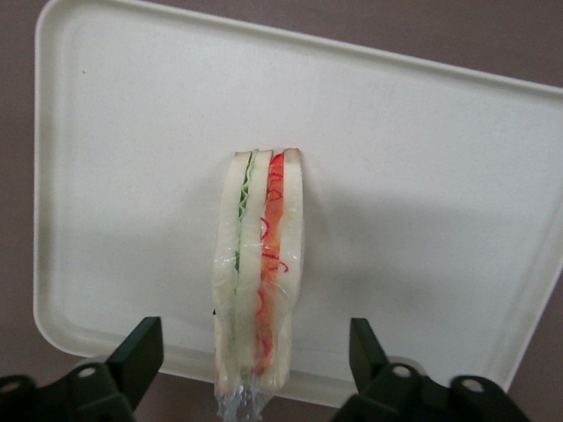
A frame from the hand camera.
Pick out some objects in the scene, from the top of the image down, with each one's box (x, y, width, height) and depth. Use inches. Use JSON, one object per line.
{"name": "white tray", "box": [34, 0, 529, 405], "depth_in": 9.5}
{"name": "wrapped sandwich", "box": [213, 149, 90, 273], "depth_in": 6.8}

